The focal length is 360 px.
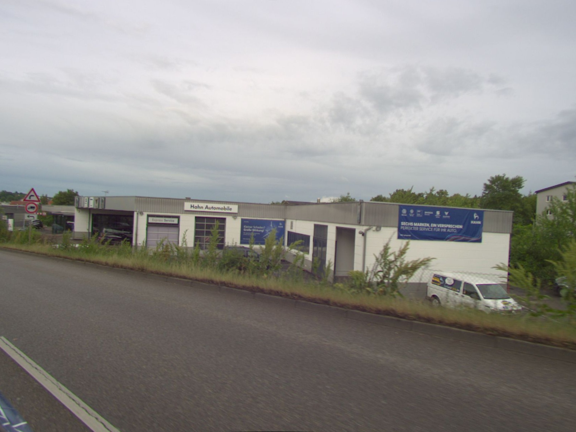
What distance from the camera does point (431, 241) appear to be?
22139 millimetres

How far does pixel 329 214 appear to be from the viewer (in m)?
26.0

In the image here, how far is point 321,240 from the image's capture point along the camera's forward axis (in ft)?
89.9

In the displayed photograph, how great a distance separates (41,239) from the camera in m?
20.3

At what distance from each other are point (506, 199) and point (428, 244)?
6828 centimetres

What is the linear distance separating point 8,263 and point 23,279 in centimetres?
521

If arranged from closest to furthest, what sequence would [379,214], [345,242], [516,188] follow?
[379,214] < [345,242] < [516,188]

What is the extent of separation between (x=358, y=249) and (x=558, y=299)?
1483 cm

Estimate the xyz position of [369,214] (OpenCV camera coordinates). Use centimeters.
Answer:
(470, -7, 2096)

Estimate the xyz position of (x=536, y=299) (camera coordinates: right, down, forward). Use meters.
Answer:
(16.49, 5.40, 24.50)

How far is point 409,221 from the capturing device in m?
21.6

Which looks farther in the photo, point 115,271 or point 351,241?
point 351,241

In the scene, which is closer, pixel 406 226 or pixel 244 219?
pixel 406 226

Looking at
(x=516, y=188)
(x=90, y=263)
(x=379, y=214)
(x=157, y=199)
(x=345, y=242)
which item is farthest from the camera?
(x=516, y=188)

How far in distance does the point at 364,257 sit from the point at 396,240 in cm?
231

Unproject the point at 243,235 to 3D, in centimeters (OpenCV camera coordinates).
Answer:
(-448, 195, 3642)

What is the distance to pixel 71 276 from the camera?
31.9 feet

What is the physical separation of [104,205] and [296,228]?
72.1 ft

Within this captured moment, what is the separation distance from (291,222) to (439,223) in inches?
641

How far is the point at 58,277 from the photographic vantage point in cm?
942

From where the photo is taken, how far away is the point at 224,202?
35.8 meters

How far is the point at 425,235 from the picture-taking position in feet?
71.9
